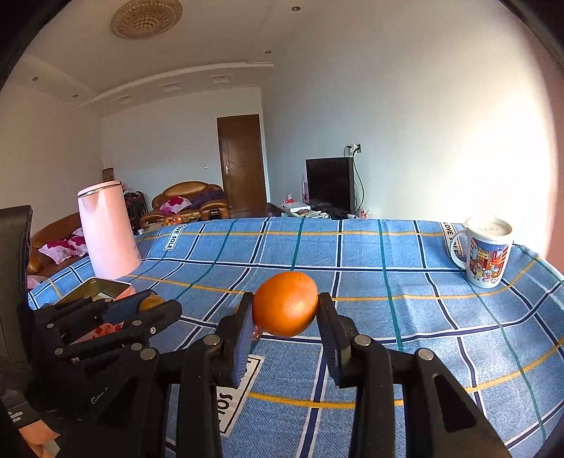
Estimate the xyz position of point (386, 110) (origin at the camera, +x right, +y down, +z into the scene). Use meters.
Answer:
(0.692, -0.895, 1.151)

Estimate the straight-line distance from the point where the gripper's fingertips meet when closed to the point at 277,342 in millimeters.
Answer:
115

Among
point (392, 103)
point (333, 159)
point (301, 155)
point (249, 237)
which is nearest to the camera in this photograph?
point (249, 237)

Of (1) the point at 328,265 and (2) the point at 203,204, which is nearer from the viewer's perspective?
(1) the point at 328,265

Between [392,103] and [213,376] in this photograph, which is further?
[392,103]

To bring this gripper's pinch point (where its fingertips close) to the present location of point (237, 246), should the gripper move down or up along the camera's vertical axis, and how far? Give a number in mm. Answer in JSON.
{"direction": "up", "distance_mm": 28}

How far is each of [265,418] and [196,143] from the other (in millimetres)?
4516

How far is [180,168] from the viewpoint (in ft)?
12.329

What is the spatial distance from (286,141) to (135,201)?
9.509 ft

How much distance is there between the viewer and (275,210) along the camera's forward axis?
164.89 inches

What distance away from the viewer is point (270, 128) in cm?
363.6

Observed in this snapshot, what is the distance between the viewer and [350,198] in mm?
1556

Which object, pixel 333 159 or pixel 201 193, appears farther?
pixel 201 193

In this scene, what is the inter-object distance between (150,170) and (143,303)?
4507mm

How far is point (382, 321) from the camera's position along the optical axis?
0.736ft

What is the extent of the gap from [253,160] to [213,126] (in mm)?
1134

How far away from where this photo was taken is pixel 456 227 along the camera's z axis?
1.132 ft

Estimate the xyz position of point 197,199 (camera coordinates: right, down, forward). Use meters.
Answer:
(-1.481, -0.726, 3.423)

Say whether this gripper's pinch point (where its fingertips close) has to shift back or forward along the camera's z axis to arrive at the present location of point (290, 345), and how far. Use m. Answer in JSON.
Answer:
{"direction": "forward", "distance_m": 0.084}

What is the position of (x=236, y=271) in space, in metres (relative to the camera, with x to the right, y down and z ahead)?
(-0.085, 0.052, 0.378)

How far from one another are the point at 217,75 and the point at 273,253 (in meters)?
4.081

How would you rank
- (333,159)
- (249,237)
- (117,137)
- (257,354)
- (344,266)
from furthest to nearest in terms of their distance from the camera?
(117,137) > (333,159) > (249,237) > (344,266) > (257,354)

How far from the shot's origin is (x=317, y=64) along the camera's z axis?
1699 mm

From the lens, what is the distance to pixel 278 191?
3906 millimetres

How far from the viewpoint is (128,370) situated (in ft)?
0.165

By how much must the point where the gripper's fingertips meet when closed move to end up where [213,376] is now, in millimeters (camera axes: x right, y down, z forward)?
(-25, 8, -69)

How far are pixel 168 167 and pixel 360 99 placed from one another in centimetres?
372.6
